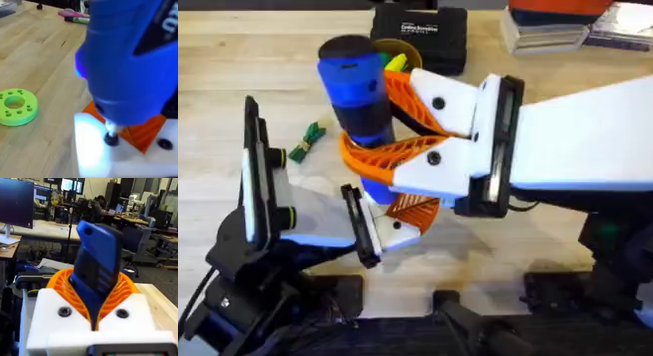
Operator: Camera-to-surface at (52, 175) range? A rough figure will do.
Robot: About 297 millimeters.
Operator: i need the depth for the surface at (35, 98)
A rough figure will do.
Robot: About 394 millimeters.
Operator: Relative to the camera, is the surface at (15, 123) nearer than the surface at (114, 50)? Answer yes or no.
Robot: No.
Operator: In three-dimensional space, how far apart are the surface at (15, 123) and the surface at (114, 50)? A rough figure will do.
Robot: About 293 millimeters.
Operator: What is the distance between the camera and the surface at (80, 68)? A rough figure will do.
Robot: About 126 millimeters.
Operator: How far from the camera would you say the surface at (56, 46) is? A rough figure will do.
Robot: About 628 millimeters.
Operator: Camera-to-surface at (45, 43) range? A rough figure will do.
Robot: About 632 millimeters.
